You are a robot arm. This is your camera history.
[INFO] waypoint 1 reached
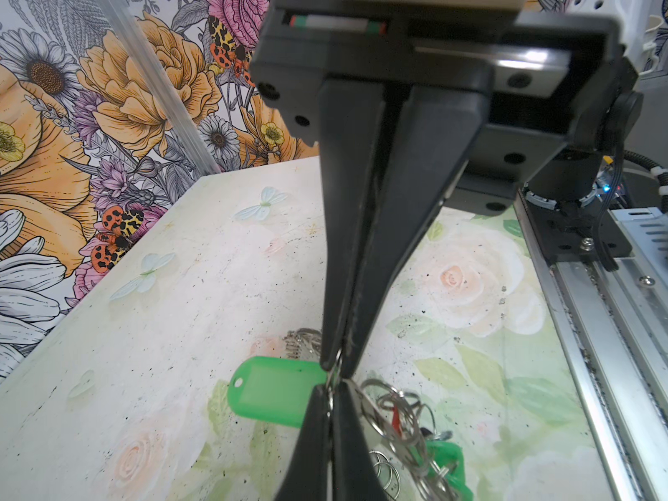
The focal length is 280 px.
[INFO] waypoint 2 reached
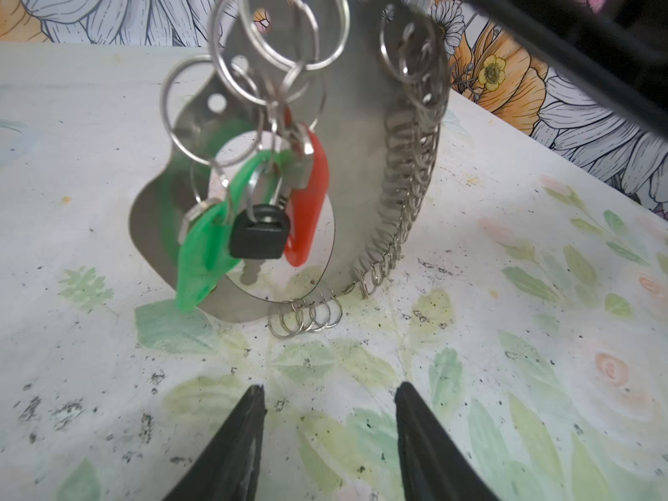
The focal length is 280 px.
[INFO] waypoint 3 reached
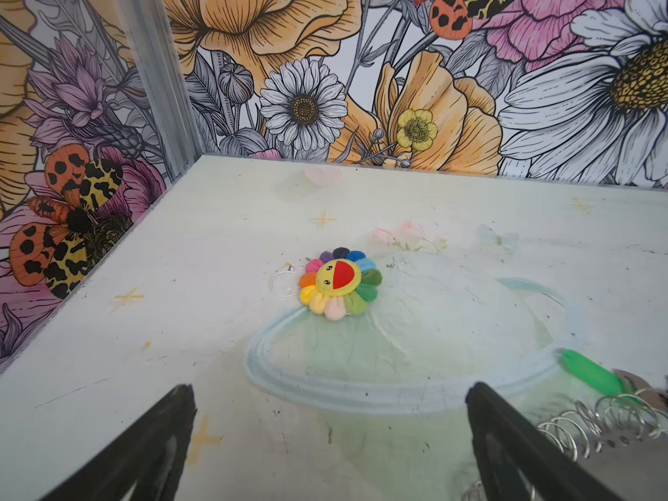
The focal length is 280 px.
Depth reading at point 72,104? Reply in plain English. 277 mm or so.
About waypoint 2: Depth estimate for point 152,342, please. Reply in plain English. Depth: 162 mm.
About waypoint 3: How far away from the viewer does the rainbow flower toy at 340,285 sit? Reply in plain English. It's roughly 235 mm from the lens.
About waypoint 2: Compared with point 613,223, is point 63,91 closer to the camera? yes
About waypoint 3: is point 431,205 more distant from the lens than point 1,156 yes
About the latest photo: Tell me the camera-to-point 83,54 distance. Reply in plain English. Maybe 282 mm.
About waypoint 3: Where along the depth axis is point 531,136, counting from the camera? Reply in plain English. I'd say 401 mm.
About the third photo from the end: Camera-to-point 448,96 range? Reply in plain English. Around 70 mm.
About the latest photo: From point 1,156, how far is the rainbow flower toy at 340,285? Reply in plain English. My estimate is 294 mm.
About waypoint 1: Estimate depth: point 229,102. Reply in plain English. Close to 699 mm.
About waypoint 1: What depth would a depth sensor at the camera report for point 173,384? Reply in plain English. Close to 327 mm.
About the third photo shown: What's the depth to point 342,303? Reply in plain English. About 225 mm from the camera.
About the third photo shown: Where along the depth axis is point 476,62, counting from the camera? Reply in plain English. Maybe 350 mm.
